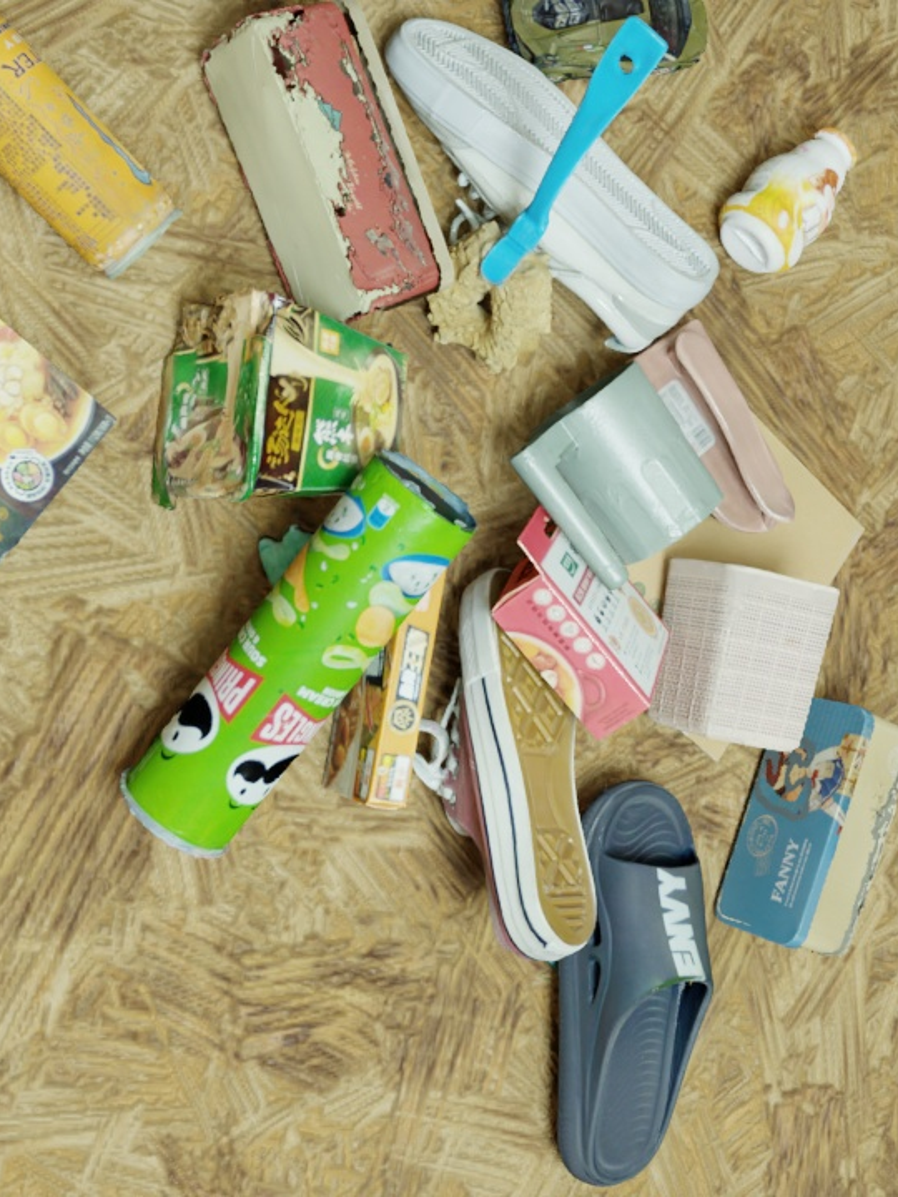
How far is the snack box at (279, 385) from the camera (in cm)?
85.0
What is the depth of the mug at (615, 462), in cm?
94.4
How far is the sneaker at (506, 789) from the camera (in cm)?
92.0
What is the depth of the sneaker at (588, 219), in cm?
93.8
